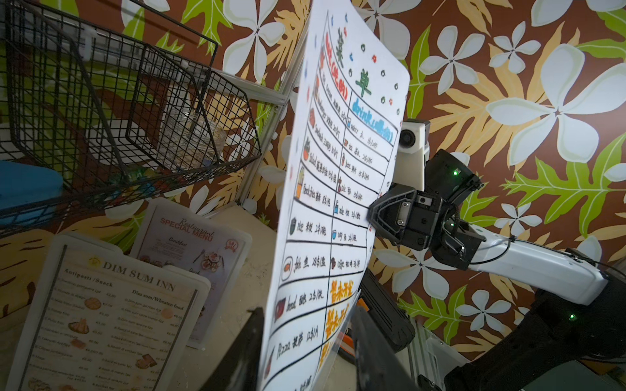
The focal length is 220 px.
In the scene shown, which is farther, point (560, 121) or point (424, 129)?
point (560, 121)

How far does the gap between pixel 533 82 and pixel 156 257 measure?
885mm

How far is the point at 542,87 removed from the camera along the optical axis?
531 mm

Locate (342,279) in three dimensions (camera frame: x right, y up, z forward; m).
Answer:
(0.024, -0.063, 0.172)

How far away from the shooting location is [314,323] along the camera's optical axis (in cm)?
13.1

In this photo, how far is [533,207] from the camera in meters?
0.596

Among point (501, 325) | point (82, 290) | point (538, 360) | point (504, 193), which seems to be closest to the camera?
point (82, 290)

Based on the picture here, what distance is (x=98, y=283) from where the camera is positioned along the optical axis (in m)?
0.249

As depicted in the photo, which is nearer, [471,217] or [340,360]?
[340,360]

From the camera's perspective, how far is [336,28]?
0.396 feet

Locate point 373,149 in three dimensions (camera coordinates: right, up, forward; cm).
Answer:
(5.7, 3.8, 20.4)

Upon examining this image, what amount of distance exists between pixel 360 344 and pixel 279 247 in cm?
4.3

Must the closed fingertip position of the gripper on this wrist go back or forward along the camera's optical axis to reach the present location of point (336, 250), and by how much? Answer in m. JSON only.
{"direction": "forward", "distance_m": 0.069}

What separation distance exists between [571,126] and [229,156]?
0.889 meters

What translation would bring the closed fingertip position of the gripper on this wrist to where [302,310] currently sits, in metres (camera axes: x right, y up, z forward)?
(-0.005, -0.007, 0.019)

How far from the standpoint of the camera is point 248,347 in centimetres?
7.0

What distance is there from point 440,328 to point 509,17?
0.871m

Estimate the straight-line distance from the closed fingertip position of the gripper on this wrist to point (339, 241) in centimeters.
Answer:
8.1

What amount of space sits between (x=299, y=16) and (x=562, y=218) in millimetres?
868

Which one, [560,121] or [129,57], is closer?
[129,57]

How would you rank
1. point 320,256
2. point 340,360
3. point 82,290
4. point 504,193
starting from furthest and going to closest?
point 504,193
point 340,360
point 82,290
point 320,256

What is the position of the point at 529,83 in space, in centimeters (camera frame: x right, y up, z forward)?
(53.5, 25.1, 53.6)

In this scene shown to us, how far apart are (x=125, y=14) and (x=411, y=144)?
1.226 ft

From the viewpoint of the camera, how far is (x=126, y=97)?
1.017ft

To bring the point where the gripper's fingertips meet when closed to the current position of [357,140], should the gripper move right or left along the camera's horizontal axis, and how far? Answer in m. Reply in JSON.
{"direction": "right", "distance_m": 0.037}

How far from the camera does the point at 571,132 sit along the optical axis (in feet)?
1.756

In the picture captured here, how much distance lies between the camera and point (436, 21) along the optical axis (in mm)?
563
